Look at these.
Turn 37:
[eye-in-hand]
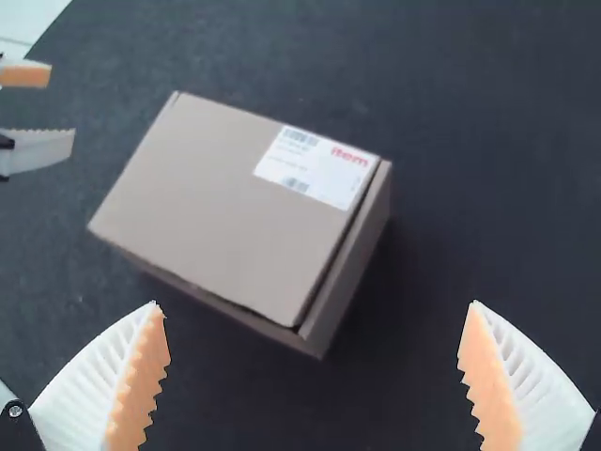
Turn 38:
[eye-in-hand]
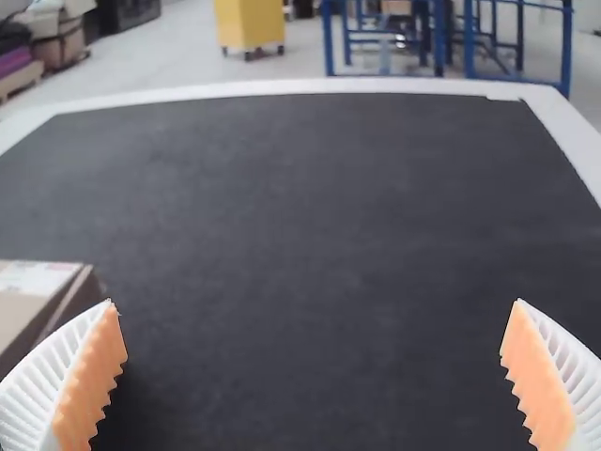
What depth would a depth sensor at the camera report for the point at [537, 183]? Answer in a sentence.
The point at [537, 183] lies at roughly 59.2 cm from the camera.
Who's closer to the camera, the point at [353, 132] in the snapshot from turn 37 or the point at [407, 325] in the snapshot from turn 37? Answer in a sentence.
Of the point at [353, 132] in the snapshot from turn 37 and the point at [407, 325] in the snapshot from turn 37, the lower depth value goes to the point at [407, 325] in the snapshot from turn 37.
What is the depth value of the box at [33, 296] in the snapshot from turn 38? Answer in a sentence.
The distance from the camera to the box at [33, 296] in the snapshot from turn 38 is 28.2 cm.
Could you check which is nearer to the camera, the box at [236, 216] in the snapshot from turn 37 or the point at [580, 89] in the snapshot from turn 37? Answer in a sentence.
In the comparison between the box at [236, 216] in the snapshot from turn 37 and the point at [580, 89] in the snapshot from turn 37, the closer to the camera is the box at [236, 216] in the snapshot from turn 37.
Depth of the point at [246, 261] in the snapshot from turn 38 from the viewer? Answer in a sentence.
The depth of the point at [246, 261] in the snapshot from turn 38 is 48.3 cm.
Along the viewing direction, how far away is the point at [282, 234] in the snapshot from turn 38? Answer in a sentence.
Seen from the camera, the point at [282, 234] in the snapshot from turn 38 lies at a depth of 52.1 cm.
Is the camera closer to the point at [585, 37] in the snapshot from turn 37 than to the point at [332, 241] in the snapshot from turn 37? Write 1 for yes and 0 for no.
0
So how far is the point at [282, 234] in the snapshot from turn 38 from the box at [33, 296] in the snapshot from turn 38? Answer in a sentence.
A straight line from the point at [282, 234] in the snapshot from turn 38 to the box at [33, 296] in the snapshot from turn 38 would be 28.4 cm long.
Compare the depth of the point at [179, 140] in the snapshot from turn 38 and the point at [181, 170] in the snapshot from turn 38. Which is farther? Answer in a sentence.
In terms of distance to the camera, between the point at [179, 140] in the snapshot from turn 38 and the point at [181, 170] in the snapshot from turn 38 the larger belongs to the point at [179, 140] in the snapshot from turn 38.
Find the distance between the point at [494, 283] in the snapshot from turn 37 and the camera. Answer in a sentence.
The point at [494, 283] in the snapshot from turn 37 is at a depth of 38.2 cm.
